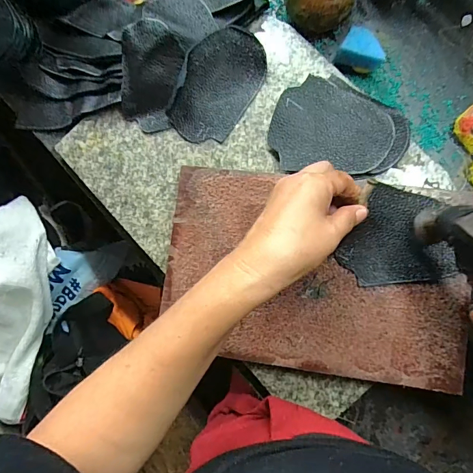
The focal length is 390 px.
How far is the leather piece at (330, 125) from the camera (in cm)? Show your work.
Edges: (269, 125), (394, 125)
True span ~ 12.3 cm
Span in pixels = 394 - 269 = 125 px
Distance = focal length * true span / span in pixels = 390 * 12.3 / 125 = 38.4 cm
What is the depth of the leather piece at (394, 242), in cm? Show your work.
Edges: (333, 256), (454, 256)
True span ~ 10.9 cm
Span in pixels = 454 - 333 = 121 px
Distance = focal length * true span / span in pixels = 390 * 10.9 / 121 = 35.1 cm
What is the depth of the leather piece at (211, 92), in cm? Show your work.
Edges: (251, 33), (182, 138)
True span ~ 12.9 cm
Span in pixels = sqrt((251 - 182)**2 + (138 - 33)**2) = 126 px
Distance = focal length * true span / span in pixels = 390 * 12.9 / 126 = 39.9 cm
